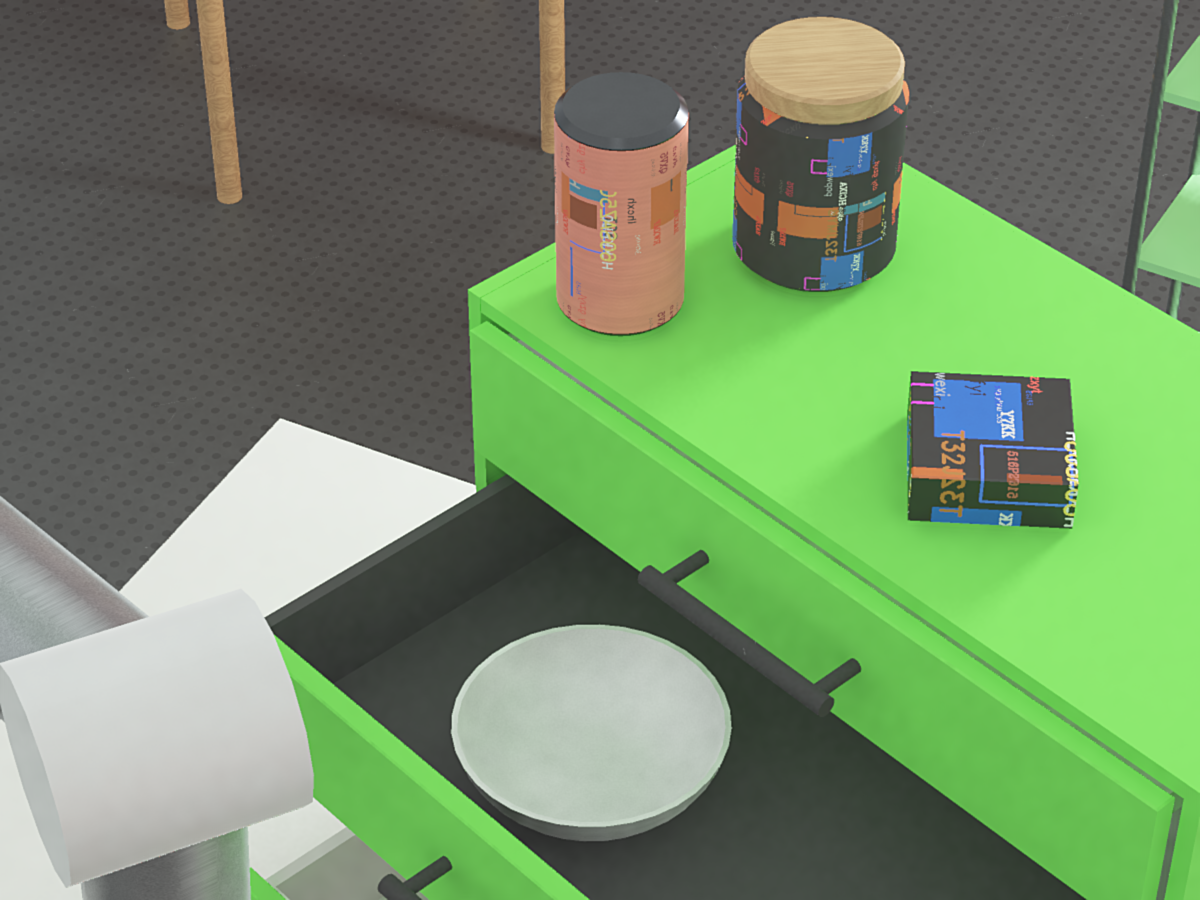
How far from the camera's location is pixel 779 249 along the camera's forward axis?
1.481m

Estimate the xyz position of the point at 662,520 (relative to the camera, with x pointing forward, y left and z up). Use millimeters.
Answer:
(1437, -31, -35)

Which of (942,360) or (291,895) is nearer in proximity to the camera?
(942,360)

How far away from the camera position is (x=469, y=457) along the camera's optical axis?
9.605ft

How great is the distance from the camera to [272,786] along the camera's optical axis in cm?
114.1

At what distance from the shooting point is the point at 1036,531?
1359 millimetres

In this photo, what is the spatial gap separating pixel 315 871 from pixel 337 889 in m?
0.030

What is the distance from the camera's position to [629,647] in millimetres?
1518

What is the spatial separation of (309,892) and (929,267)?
496mm

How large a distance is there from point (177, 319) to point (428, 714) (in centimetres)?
163.8

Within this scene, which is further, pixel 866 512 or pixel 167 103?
pixel 167 103

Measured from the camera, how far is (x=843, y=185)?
1450mm

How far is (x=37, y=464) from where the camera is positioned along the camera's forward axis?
2.920 meters

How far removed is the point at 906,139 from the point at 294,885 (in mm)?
1922

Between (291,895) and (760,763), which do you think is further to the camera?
(291,895)

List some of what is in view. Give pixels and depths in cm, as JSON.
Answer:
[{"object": "bowl", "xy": [591, 731], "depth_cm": 151.4}, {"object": "jar", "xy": [819, 154], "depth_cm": 143.6}]

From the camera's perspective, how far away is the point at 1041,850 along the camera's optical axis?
1.318 meters

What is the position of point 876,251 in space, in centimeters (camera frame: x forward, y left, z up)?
(149.0, -14.3, 10.3)
